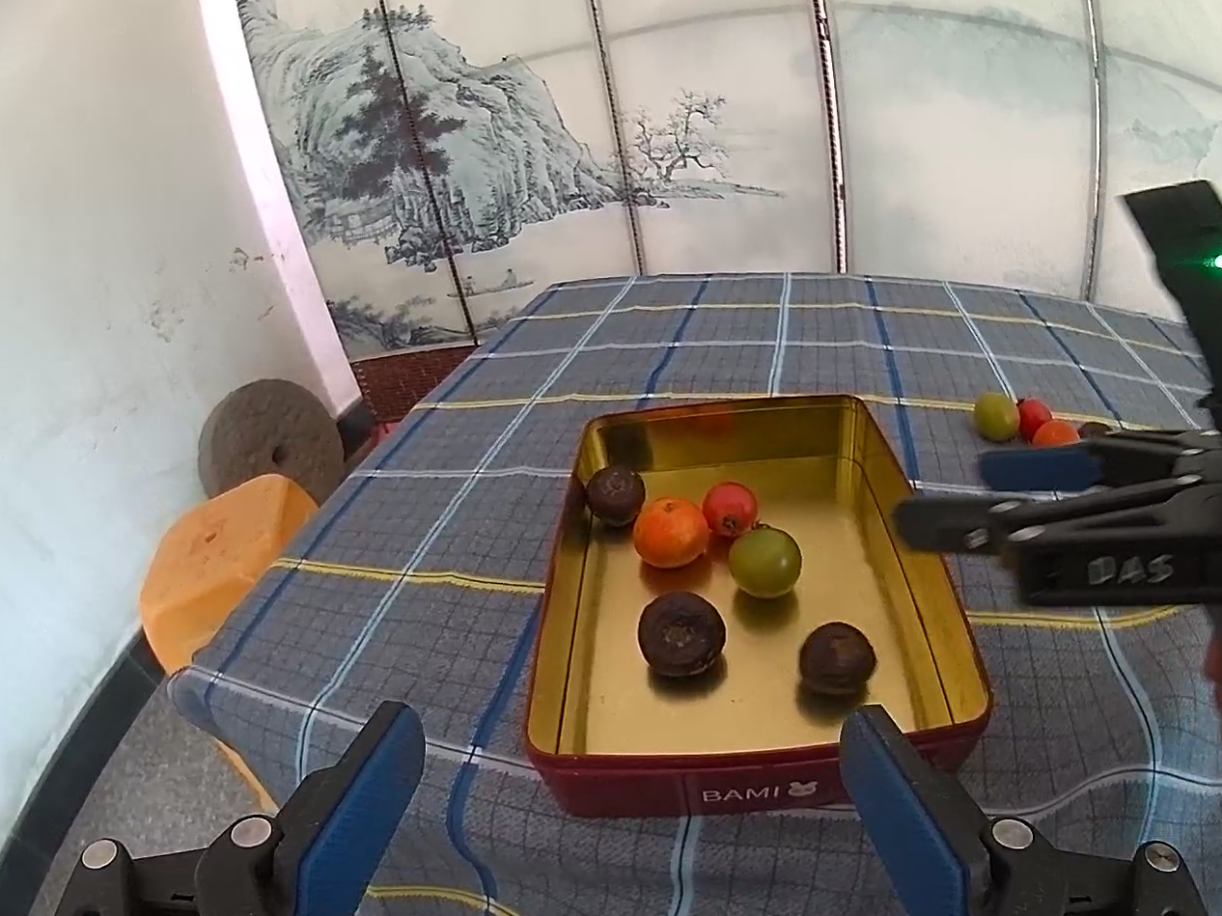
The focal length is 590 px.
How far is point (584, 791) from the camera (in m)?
0.209
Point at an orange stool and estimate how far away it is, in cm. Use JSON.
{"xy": [215, 549], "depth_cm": 73.2}
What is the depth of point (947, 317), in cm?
54.7
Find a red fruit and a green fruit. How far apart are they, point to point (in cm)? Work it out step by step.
Red fruit: at (729, 508), depth ≈ 32.3 cm
Green fruit: at (765, 561), depth ≈ 28.3 cm
Difference across the image ≈ 3.0 cm
Depth difference = 32.3 - 28.3 = 4.0 cm
Distance = √(difference across the image² + depth difference²) = √(3.0² + 4.0²) = 5.0 cm
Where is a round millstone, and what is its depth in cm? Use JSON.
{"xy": [271, 450], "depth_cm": 142.6}
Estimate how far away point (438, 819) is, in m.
0.239
